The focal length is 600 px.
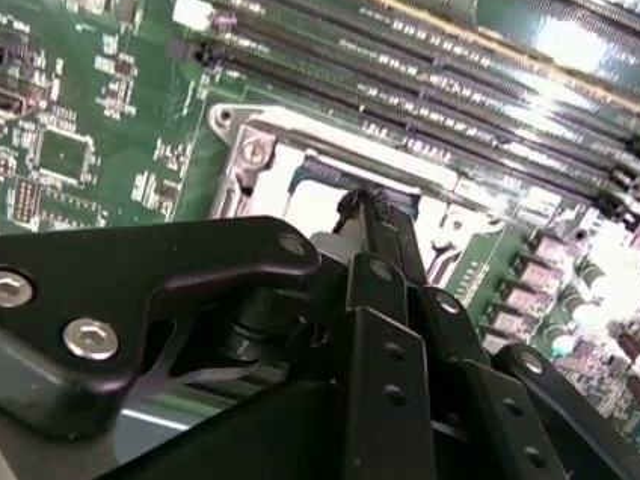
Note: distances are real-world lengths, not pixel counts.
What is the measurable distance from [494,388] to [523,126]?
11.5cm

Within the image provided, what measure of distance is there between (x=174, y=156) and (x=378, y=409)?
0.456 feet

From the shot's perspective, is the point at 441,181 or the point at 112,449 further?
the point at 441,181

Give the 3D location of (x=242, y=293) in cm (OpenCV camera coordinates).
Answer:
(-1.4, 1.0, 10.7)

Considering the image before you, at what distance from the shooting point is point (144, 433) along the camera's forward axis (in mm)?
231

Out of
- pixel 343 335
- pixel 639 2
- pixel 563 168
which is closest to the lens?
pixel 343 335

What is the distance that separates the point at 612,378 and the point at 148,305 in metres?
0.209

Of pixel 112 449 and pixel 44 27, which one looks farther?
pixel 44 27

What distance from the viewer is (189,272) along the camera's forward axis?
9.5cm

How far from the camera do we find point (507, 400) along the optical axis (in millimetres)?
95

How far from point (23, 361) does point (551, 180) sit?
0.562ft

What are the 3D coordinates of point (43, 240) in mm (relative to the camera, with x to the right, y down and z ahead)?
(-39, 0, 86)

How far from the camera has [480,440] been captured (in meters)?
0.088

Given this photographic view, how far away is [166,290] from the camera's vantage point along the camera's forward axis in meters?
0.090

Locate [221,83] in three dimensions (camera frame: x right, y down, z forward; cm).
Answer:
(-3.0, -4.8, 18.7)

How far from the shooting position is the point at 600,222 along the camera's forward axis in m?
0.205

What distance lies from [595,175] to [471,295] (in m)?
0.058

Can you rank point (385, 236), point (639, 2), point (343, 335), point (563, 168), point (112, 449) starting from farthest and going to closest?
point (563, 168)
point (639, 2)
point (385, 236)
point (343, 335)
point (112, 449)

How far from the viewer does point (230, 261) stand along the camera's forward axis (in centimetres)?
10.2

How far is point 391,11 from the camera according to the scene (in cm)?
17.5

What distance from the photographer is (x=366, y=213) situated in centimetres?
15.4

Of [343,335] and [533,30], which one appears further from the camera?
[533,30]

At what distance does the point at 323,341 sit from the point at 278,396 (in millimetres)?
22
